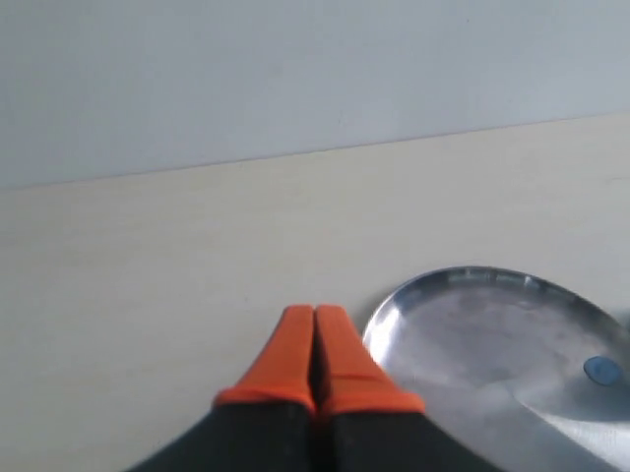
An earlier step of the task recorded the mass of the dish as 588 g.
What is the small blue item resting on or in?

The round metal dish

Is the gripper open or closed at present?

Closed

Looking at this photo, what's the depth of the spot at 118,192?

59 cm

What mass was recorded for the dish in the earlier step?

The recorded mass of the dish was 588 g.

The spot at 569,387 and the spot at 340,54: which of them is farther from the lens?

The spot at 340,54

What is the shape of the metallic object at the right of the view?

The metallic object is round.

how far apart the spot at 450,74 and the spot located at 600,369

38 cm

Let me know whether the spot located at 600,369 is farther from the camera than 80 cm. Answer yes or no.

No

